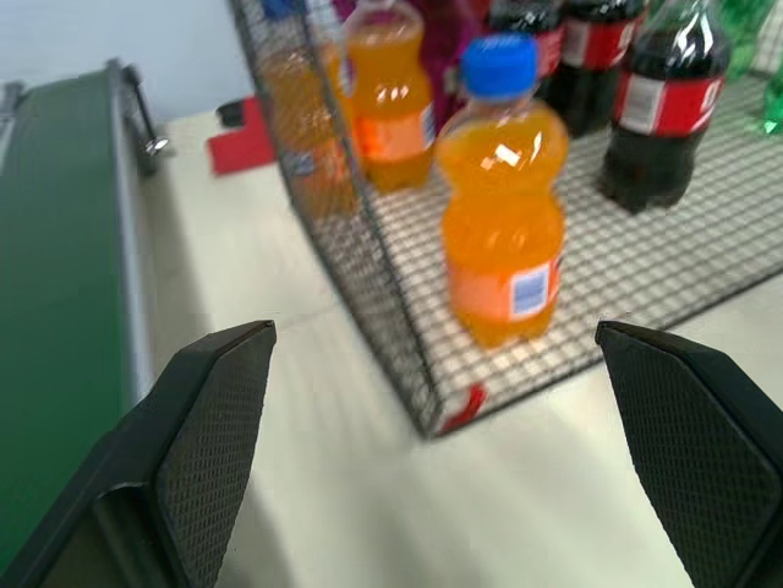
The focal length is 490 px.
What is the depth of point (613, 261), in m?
0.337
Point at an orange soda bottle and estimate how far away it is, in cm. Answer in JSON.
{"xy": [502, 152], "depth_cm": 21.4}
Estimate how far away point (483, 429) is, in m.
0.258
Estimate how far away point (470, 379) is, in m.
0.280
